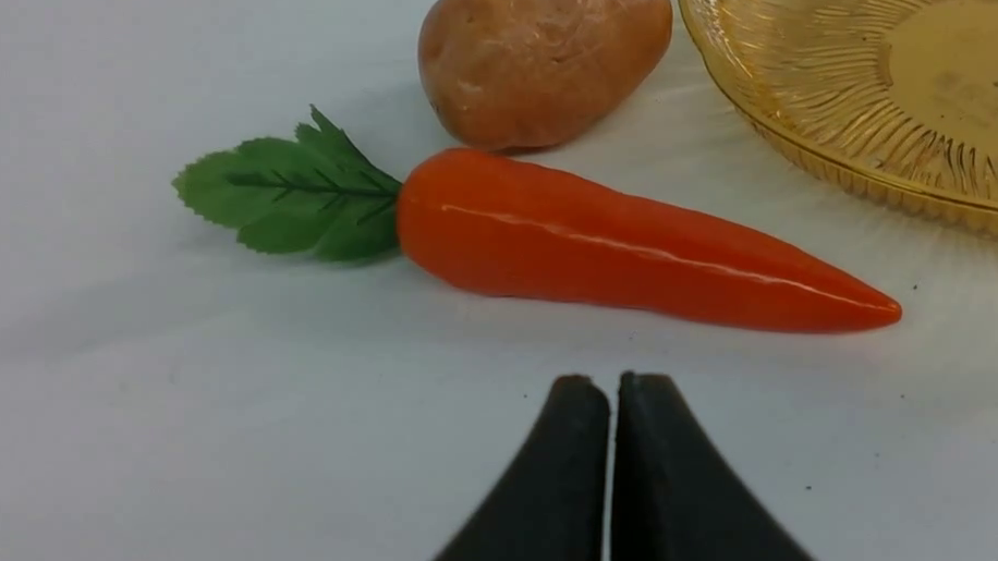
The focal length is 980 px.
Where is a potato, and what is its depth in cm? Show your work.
Location: (548, 25)
Endpoints: (419, 52), (669, 40)
Span in pixels = √((669 - 419)² + (52 - 40)²) = 250 px
Actual span ≈ 8.7 cm
Distance from the camera = focal length · actual span / span in pixels = 980 · 8.7 / 250 = 34.1 cm
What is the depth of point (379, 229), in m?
0.297
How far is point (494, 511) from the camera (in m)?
0.084
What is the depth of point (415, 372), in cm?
27.4
